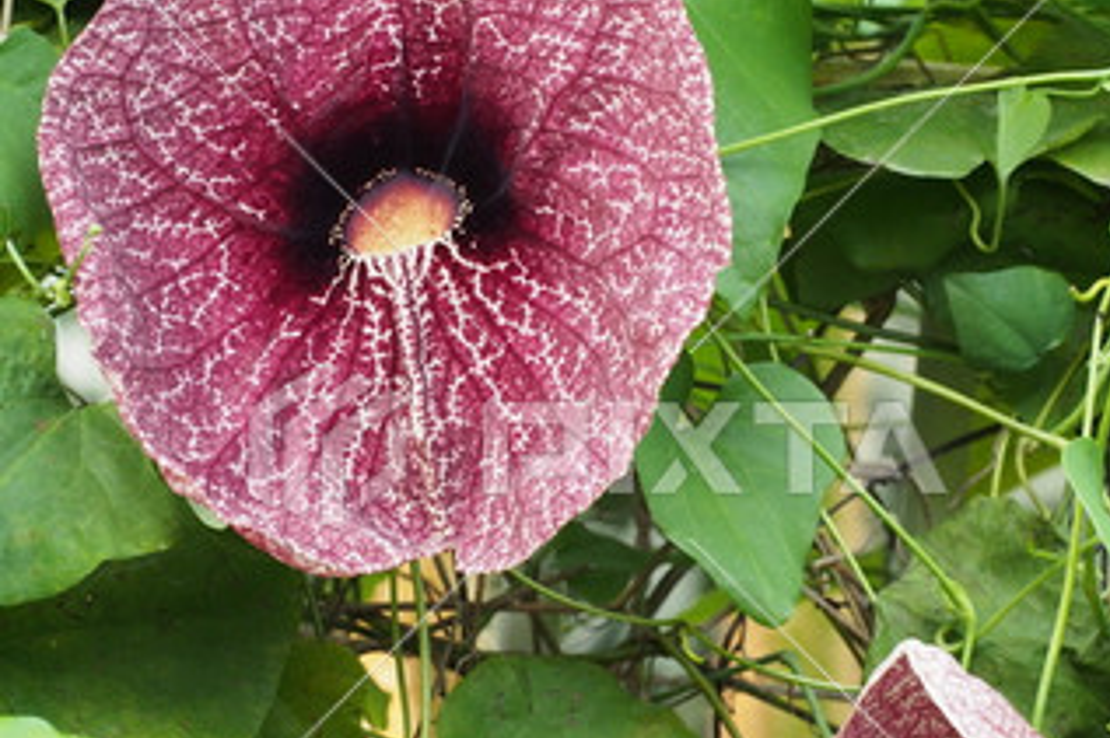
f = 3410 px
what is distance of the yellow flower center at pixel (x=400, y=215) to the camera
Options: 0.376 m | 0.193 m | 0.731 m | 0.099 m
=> 0.376 m
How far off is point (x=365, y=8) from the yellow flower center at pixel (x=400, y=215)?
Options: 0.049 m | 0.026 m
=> 0.026 m
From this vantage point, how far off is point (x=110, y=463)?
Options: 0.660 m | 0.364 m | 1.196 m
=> 0.364 m
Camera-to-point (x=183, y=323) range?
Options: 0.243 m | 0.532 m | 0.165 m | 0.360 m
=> 0.360 m
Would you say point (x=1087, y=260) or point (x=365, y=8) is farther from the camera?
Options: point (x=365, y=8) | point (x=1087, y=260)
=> point (x=1087, y=260)
